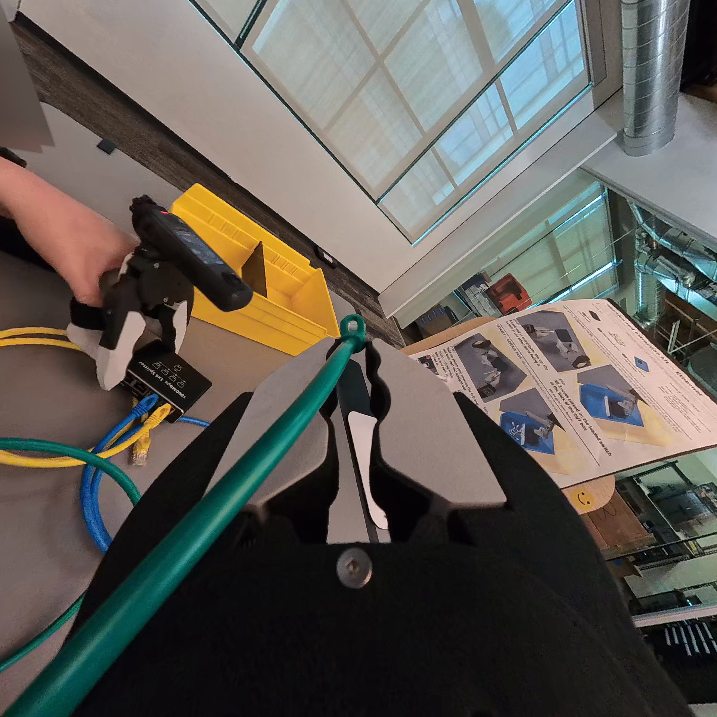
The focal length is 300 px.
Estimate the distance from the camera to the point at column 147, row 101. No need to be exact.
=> 2.1 metres
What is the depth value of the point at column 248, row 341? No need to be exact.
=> 0.5 metres
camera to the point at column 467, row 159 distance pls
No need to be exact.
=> 3.0 metres
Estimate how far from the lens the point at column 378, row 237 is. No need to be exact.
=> 3.3 metres
